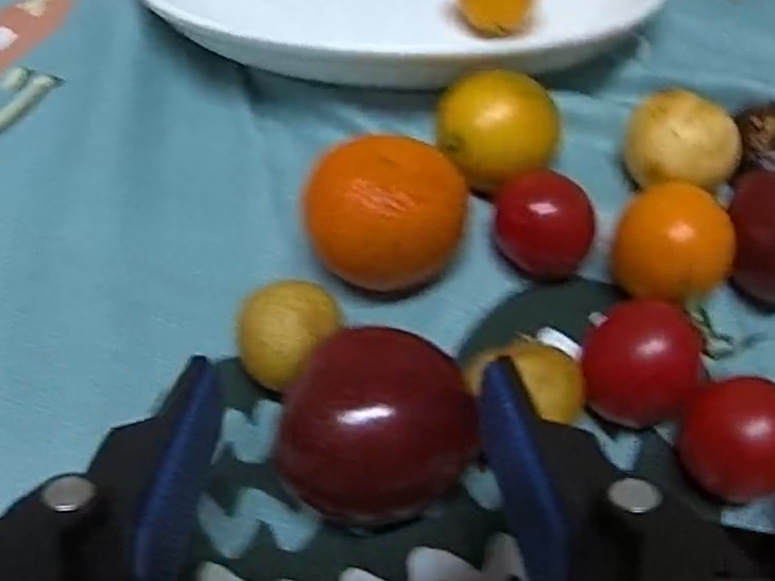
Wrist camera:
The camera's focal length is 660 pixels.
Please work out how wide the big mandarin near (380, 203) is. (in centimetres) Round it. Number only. 4
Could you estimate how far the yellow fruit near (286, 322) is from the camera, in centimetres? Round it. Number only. 15
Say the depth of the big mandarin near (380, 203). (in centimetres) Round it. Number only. 16
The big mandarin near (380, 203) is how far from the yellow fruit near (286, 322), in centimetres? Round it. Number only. 4
